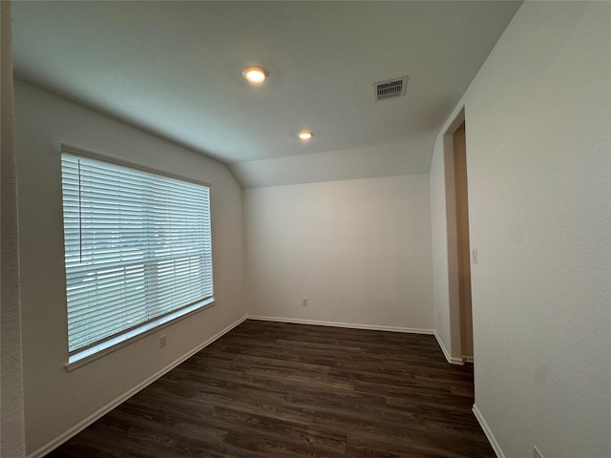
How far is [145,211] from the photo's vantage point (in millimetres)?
2248

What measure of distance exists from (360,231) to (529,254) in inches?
90.7

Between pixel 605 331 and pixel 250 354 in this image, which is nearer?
pixel 605 331

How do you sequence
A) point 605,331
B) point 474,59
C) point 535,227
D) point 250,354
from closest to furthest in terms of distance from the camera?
1. point 605,331
2. point 535,227
3. point 474,59
4. point 250,354

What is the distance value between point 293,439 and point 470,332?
2.03 meters

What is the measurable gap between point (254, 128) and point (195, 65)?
2.88ft

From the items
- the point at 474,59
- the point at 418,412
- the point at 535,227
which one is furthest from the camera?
the point at 418,412

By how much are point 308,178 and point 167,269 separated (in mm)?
2253

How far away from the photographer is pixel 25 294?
142cm

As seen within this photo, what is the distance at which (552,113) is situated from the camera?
90 cm

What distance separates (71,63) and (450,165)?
3.08 m

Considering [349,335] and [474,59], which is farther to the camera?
[349,335]

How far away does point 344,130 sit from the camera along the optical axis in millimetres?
2311

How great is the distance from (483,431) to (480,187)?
170cm

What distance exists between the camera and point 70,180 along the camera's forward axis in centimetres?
168

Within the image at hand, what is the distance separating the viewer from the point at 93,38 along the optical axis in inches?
45.8

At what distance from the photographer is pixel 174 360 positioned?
2.43m

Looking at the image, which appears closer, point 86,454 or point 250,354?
point 86,454

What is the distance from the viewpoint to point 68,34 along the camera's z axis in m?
1.13

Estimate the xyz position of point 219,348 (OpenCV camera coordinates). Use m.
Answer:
(-1.10, 1.52, 2.80)

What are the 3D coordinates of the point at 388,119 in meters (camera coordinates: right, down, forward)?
(0.79, -1.04, 2.10)

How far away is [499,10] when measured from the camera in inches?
42.2

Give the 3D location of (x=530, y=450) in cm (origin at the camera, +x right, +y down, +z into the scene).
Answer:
(111, 110, 109)
